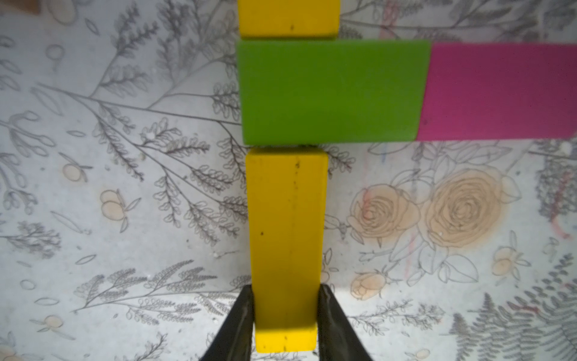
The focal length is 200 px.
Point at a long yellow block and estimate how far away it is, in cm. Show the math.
Location: (287, 225)
Edges: (250, 250), (322, 250)
Span in the image = 322 - 250 = 72 px
Actual span ~ 2.8 cm
Depth = focal length * actual span / span in the image = 200 * 2.8 / 72 = 7.8 cm
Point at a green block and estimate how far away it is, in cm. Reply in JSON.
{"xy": [331, 92], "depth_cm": 6.5}
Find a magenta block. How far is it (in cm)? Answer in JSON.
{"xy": [499, 92], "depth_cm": 6.9}
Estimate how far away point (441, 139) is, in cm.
7.3
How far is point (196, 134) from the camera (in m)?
0.081
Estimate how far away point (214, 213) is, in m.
0.091
